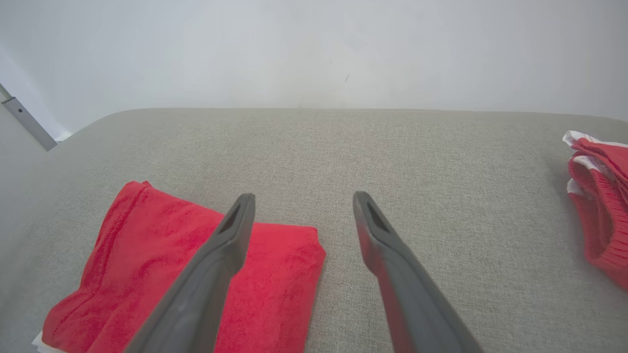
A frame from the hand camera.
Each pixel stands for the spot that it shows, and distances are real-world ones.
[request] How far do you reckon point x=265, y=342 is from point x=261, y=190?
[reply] 16.1 centimetres
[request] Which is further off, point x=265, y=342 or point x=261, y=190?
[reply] Point x=261, y=190
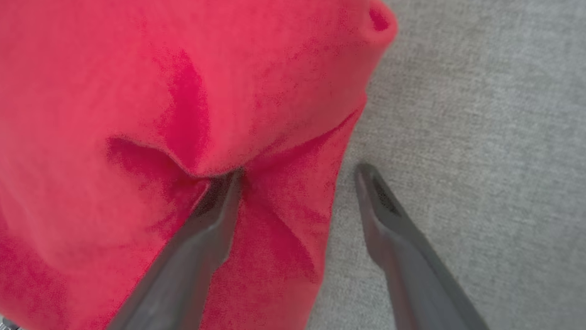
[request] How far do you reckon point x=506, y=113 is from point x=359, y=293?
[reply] 7.0 centimetres
